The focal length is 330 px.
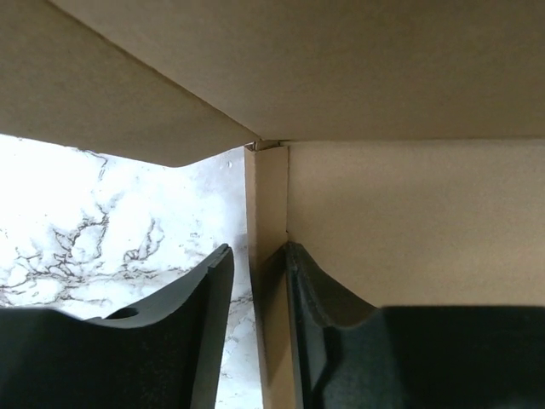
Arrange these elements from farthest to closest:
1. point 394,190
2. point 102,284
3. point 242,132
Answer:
point 102,284, point 394,190, point 242,132

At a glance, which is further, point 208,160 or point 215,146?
point 208,160

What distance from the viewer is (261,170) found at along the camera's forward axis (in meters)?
0.138

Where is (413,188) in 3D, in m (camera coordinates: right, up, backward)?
(0.060, 0.009, -0.146)

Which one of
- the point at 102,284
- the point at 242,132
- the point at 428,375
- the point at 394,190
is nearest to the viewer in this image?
the point at 428,375

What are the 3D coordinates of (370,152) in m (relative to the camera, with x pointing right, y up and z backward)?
(0.041, 0.024, -0.143)

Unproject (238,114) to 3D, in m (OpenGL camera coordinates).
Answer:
(-0.010, 0.026, -0.094)

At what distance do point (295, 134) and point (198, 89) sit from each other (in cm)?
5.6

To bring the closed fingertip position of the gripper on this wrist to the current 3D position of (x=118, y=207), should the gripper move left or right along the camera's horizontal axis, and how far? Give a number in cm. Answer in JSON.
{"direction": "left", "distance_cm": 6.8}

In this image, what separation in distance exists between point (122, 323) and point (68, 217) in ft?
0.405

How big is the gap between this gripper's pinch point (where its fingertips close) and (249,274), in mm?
19

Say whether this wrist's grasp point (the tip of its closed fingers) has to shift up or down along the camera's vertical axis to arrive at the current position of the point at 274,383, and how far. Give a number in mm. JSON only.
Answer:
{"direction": "down", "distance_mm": 69}

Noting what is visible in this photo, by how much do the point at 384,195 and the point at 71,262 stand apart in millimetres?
157

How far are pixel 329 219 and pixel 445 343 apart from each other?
12.3 cm

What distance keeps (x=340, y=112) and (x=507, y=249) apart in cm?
11.2

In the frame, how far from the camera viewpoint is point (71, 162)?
0.509ft

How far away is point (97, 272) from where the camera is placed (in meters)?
0.168

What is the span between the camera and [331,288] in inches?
3.62

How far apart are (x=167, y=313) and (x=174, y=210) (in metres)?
0.090

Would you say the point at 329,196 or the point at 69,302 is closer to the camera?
the point at 329,196

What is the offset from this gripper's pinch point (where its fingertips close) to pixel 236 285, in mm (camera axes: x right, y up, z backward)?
(-12, -19, -14)

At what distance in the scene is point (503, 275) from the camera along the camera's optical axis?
153mm

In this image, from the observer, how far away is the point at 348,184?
0.486 feet

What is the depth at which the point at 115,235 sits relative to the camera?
0.162m

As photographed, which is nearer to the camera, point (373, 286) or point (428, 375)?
point (428, 375)

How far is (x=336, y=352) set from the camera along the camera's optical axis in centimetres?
4.8

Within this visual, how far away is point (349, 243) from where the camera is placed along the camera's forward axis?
6.12 inches
